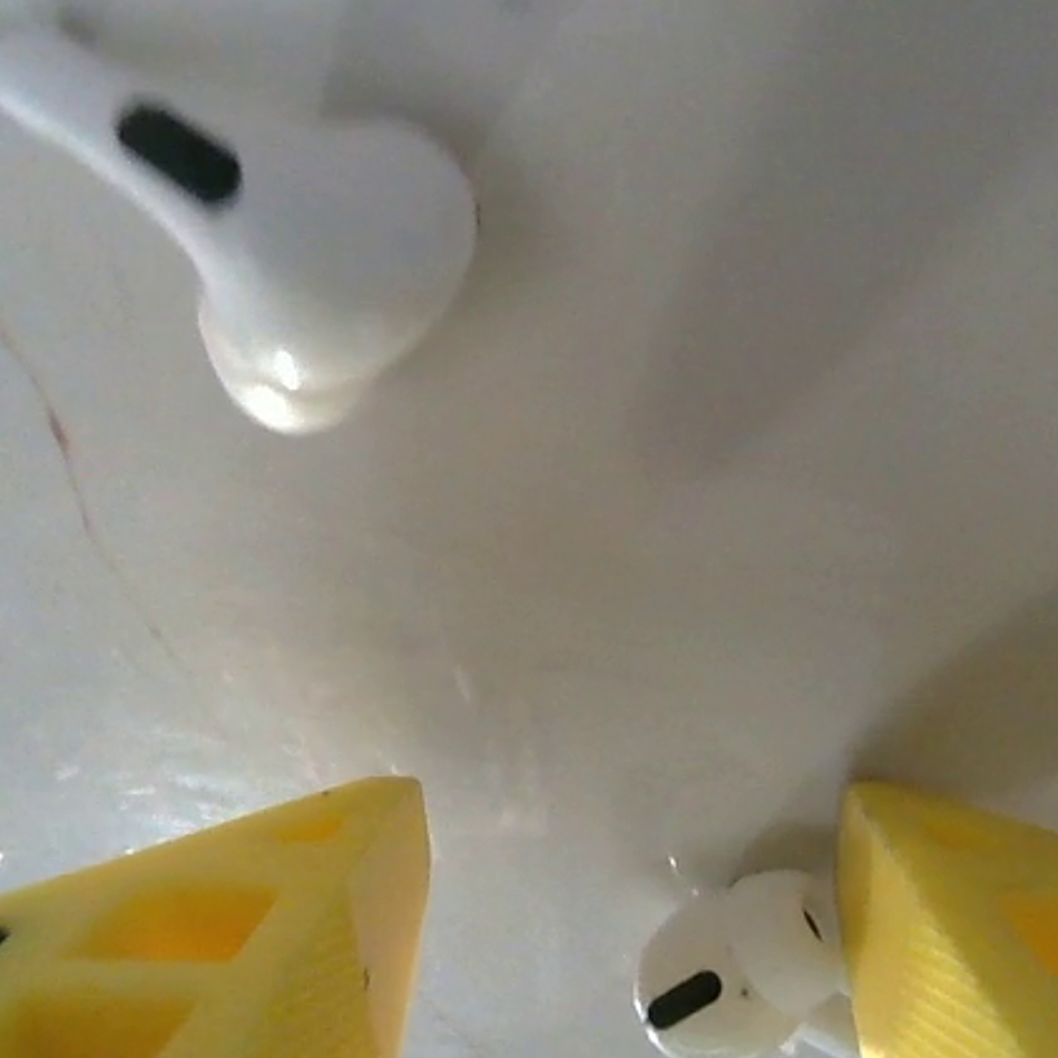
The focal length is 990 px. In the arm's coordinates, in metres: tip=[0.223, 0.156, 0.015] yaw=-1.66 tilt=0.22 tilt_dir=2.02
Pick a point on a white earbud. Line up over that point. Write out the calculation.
White earbud: pixel (737, 991)
Spot straight below the gripper: (640, 789)
Gap right in the image ≈ 0.012 m
Gap up in the image ≈ -0.011 m
Image right, in the arm's axes = (cos(yaw), sin(yaw)) = (cos(-1.66), sin(-1.66)) = (-0.089, -0.996)
Image up, in the arm's axes = (-sin(yaw), cos(yaw)) = (0.996, -0.089)
Move = gap right · image right + gap up · image up = 0.012 · (-0.089, -0.996) + (-0.011) · (0.996, -0.089) = (-0.012, -0.011) m
New position = tip + move = (0.223, 0.156) + (-0.012, -0.011) = (0.211, 0.145) m
Length of the move = √((-0.012)² + (-0.011)²) = 0.016 m
Lined up before the move (within 0.02 m)? 0.016 < 0.02, so yes
